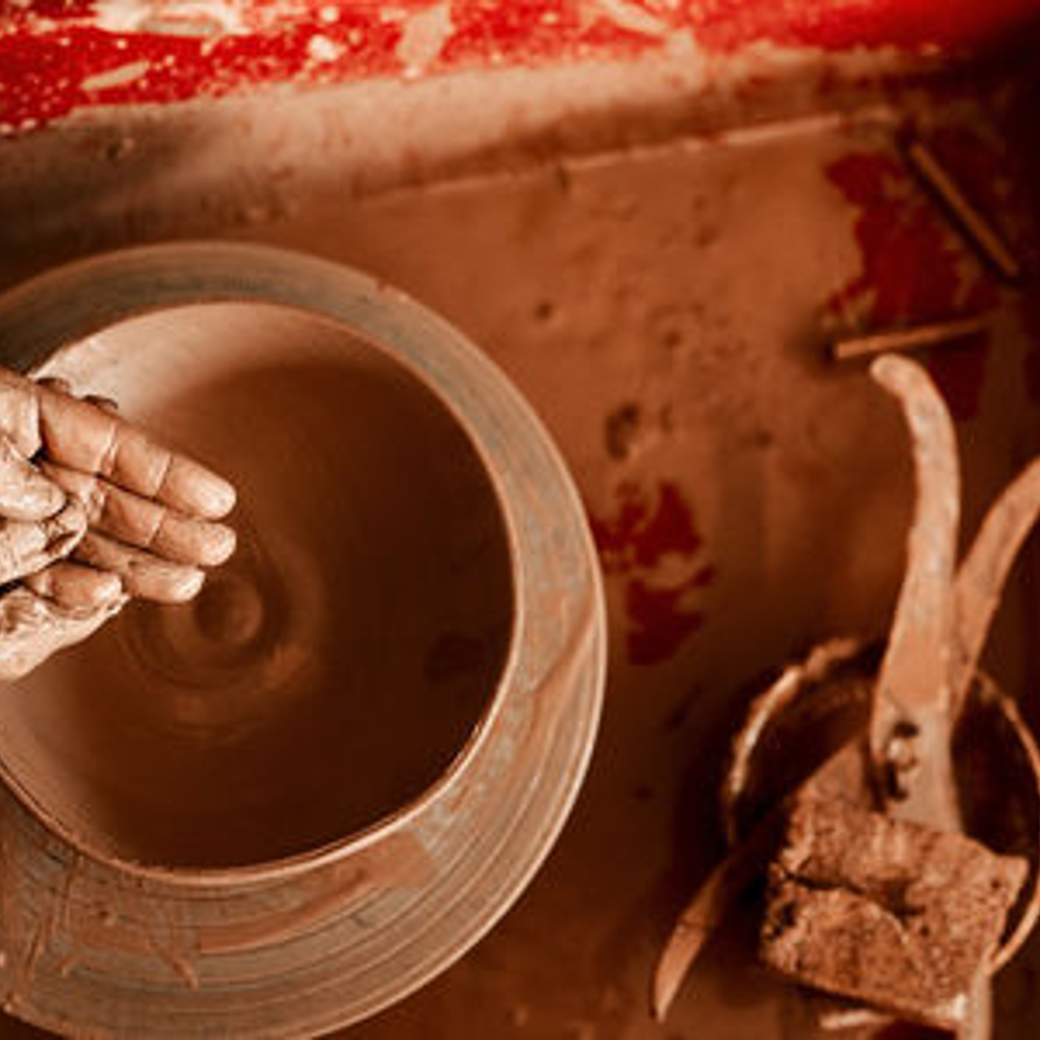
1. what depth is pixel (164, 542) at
That's 44.6 cm.
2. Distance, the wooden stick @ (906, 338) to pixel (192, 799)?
Straight line: 30.4 cm.
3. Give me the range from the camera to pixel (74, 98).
Looks like 56.2 cm.
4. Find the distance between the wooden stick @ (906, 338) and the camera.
About 62.4 cm from the camera.
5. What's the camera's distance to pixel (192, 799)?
About 51.5 cm from the camera.
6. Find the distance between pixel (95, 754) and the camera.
Around 51.1 cm.
